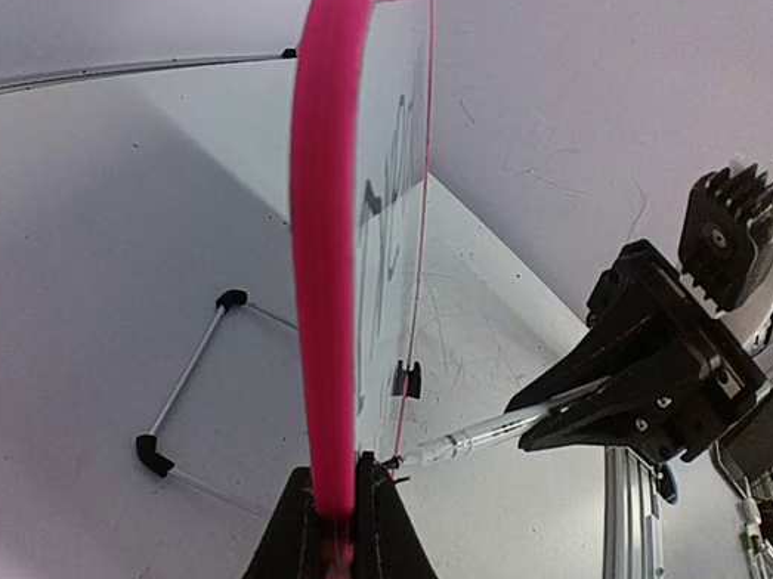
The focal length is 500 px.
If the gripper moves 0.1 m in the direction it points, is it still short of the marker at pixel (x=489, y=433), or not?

no

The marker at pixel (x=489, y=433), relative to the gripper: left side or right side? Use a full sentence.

To grasp the marker at pixel (x=489, y=433), the jaws have to slide right.

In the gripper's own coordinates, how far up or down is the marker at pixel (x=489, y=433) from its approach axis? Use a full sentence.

The up/down move of the end effector in its own frame that lines it up with the marker at pixel (x=489, y=433) is 0.053 m down.

